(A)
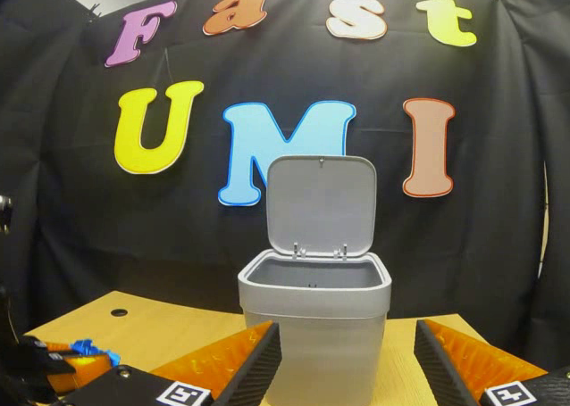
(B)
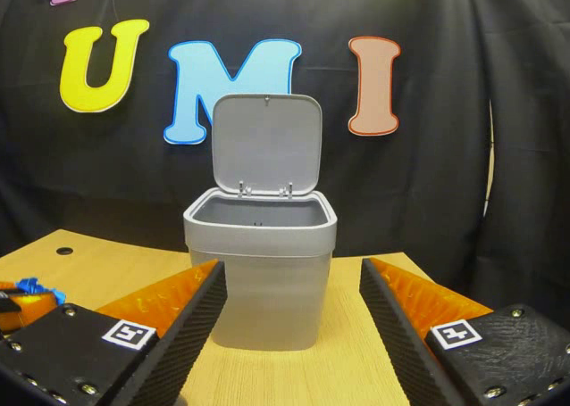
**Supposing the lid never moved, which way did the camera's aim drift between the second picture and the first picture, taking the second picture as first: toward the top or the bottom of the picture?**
the top

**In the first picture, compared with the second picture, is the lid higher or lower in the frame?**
lower

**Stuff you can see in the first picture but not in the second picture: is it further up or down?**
up

